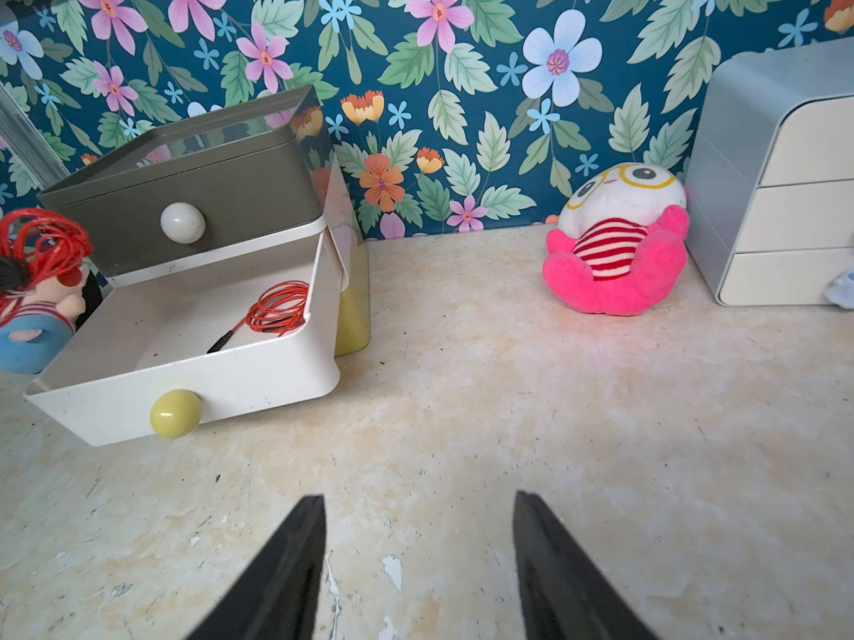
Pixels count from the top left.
Operator: If the yellow knob is the target, which direction of camera turn would correct the aim, right or left?
Robot: left
Operator: If the yellow knob switched sides relative to the gripper, would it end up on the camera's right?
Robot: yes
